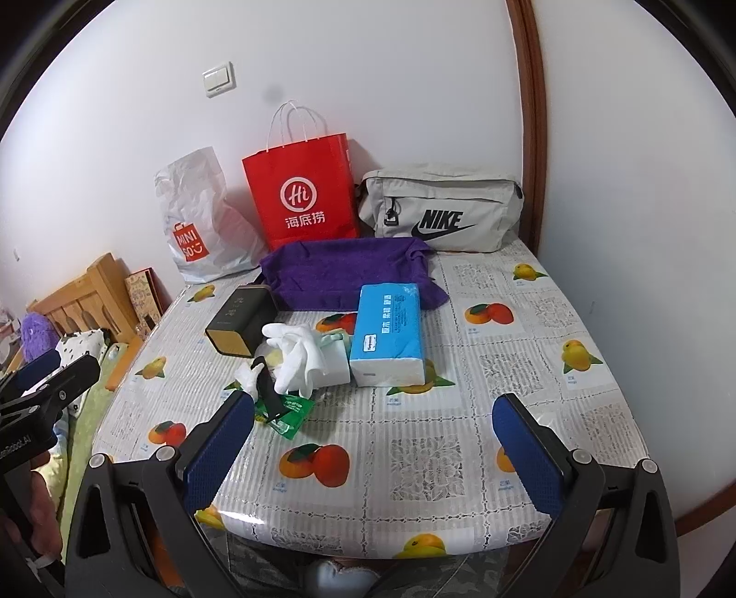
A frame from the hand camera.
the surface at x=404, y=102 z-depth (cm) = 55.7
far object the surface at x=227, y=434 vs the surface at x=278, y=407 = surface at x=278, y=407
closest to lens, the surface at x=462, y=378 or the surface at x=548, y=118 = surface at x=462, y=378
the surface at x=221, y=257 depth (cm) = 59.6
